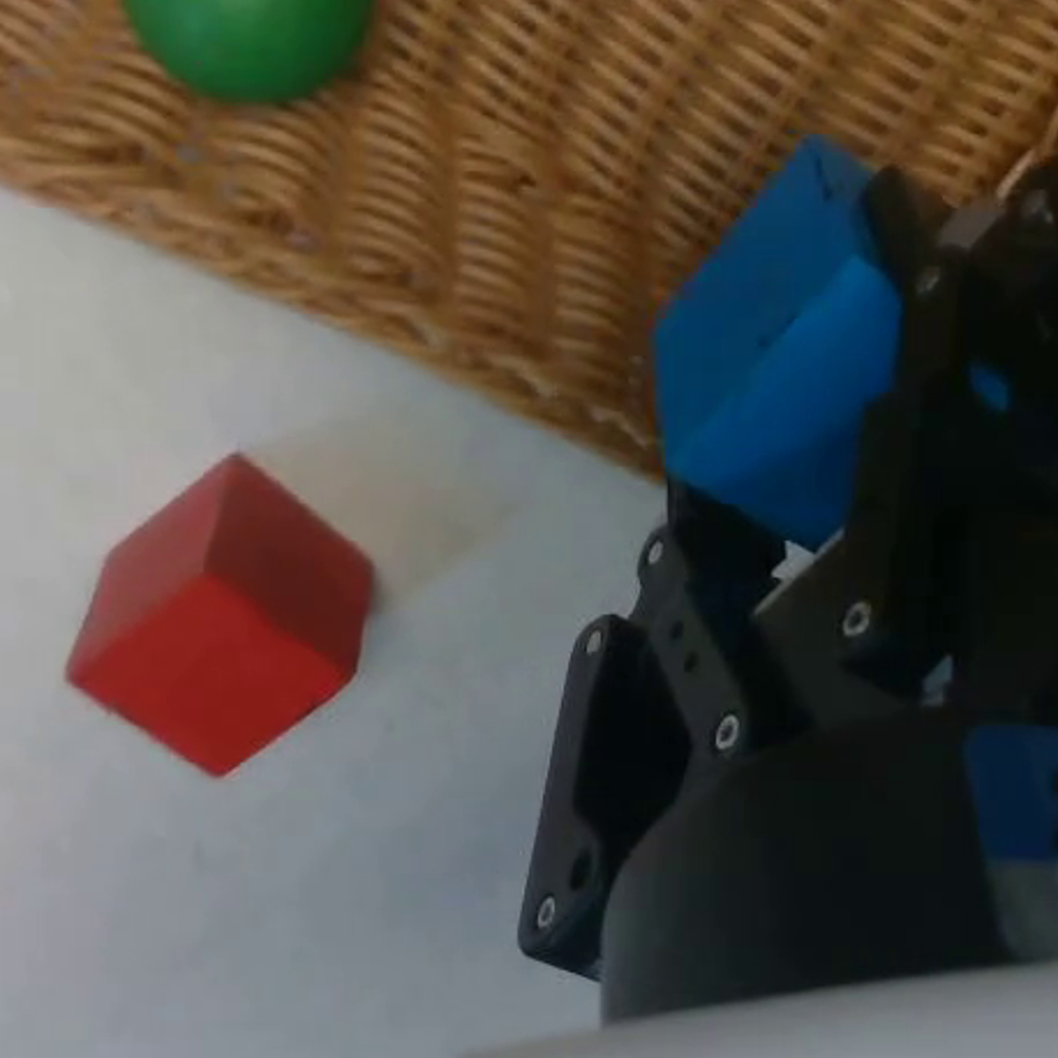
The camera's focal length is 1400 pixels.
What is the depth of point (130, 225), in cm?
26.2
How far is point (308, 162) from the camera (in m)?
0.277
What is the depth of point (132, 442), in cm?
35.6
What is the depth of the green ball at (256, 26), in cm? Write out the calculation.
Real size: about 4.1 cm
Edges: (135, 26), (366, 26)
Size in pixels = 366 - 135 = 231 px
Depth = focal length * real size / size in pixels = 1400 * 4.1 / 231 = 24.8 cm
